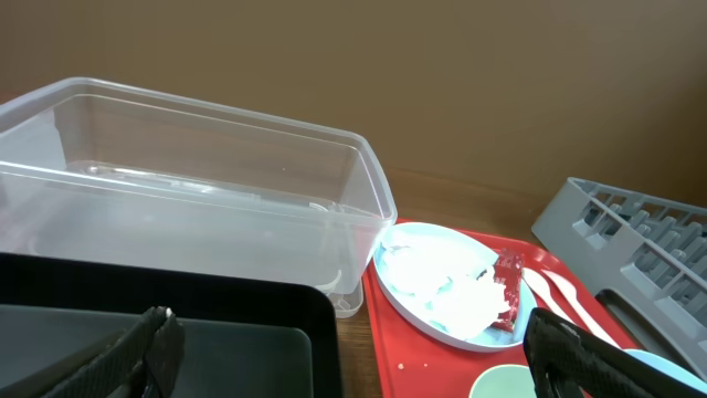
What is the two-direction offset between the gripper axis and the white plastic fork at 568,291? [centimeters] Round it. Right by 27 centimeters / down by 23 centimeters.
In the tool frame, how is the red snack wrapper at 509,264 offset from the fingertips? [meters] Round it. Right by 0.18 meters / down by 0.18 meters / forward by 0.27 meters.
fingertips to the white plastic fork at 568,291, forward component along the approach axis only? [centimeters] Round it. 28 centimeters.
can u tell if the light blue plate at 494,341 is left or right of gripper Right.
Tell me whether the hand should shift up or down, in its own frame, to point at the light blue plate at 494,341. Down.
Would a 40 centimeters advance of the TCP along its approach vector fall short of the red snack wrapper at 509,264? No.
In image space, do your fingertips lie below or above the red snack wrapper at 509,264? Below.
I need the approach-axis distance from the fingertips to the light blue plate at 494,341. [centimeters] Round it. 18 centimeters.
